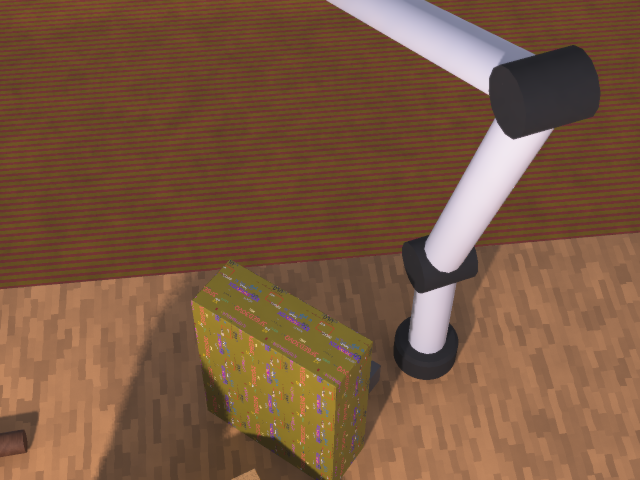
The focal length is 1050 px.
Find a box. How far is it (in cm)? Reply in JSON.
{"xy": [283, 371], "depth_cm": 97.1}
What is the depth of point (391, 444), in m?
1.128
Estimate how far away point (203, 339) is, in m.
1.029
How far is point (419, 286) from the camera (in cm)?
104.8
